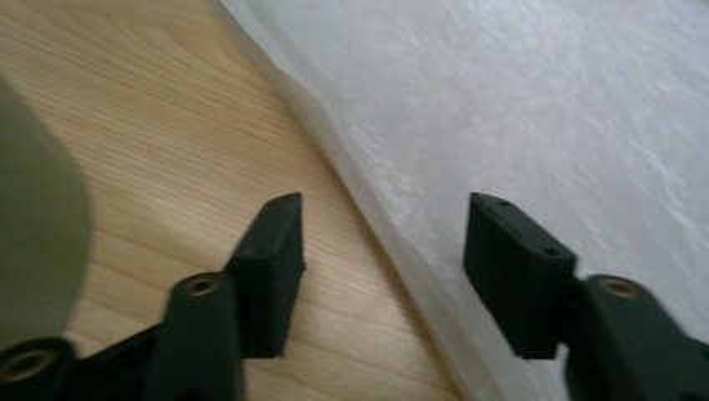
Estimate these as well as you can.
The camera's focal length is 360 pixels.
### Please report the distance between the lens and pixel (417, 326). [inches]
approx. 4.4 in

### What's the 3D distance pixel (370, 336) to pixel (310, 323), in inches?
approx. 0.7 in

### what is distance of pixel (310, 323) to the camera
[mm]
approx. 110 mm

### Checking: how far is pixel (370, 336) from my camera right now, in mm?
approx. 109 mm

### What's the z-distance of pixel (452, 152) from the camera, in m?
approx. 0.144 m

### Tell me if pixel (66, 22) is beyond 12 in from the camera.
no

